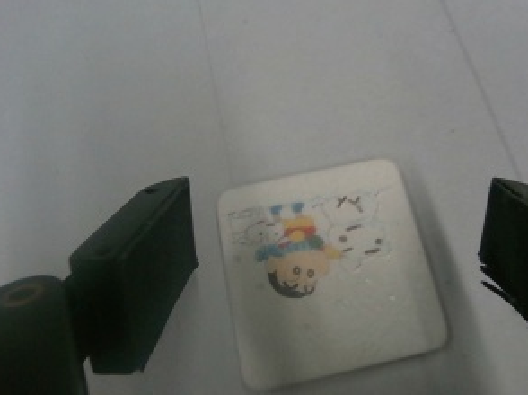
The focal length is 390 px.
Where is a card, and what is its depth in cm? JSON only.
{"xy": [333, 297], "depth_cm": 10.7}
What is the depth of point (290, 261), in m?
0.110
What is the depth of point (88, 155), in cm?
12.8
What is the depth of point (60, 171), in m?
0.126
